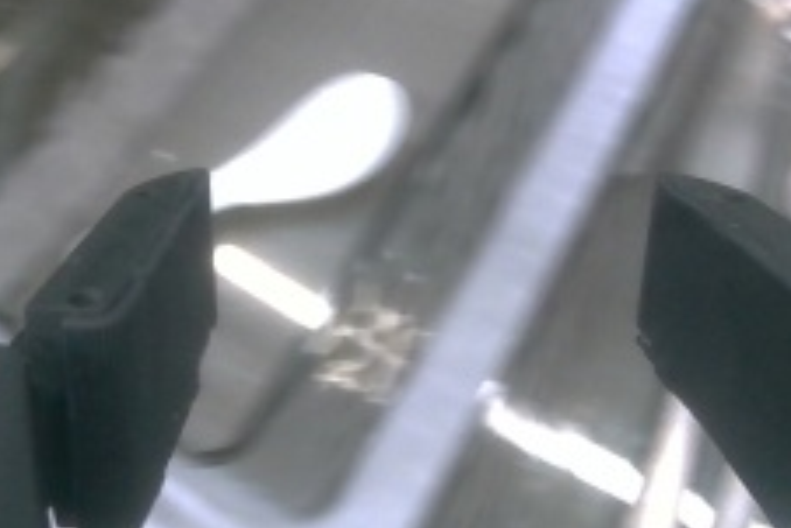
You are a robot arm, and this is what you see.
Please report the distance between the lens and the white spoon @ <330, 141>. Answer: I'd estimate 0.267m.
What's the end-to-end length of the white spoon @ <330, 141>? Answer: Around 0.068m, longest side.
